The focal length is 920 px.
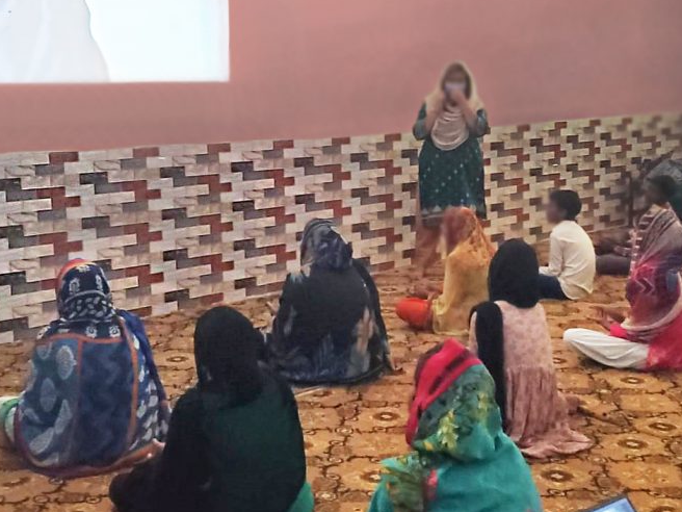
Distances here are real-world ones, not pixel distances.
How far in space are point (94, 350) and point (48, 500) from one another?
523 millimetres

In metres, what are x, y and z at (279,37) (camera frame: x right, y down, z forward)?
(-0.39, -1.38, 5.85)

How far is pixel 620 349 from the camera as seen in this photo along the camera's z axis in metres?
4.35

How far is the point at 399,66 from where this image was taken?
6509 millimetres

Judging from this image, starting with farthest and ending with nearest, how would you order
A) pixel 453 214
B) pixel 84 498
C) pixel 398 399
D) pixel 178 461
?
pixel 453 214
pixel 398 399
pixel 84 498
pixel 178 461

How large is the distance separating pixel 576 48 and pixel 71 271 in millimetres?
5580

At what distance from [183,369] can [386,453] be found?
139 centimetres

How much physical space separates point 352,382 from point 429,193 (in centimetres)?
235

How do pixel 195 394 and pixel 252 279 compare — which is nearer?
pixel 195 394

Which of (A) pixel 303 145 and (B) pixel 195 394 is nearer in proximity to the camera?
(B) pixel 195 394

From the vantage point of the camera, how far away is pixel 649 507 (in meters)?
3.00

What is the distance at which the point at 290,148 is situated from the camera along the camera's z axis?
594cm

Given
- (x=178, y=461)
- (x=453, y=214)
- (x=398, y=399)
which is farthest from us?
(x=453, y=214)

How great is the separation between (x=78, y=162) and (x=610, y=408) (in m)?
3.06

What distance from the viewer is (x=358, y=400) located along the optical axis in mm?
4025

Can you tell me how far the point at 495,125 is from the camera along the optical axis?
7.16m

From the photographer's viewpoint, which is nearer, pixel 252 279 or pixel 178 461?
pixel 178 461

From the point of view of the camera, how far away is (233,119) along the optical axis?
5.69 m

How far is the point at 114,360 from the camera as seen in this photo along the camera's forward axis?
321 cm

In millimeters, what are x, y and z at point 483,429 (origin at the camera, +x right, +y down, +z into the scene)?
(316, 383, 2028)

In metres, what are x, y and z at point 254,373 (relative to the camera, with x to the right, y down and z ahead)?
(-0.22, 0.30, 2.39)

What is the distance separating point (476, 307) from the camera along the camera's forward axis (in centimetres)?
341

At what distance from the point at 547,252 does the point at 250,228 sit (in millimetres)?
2605
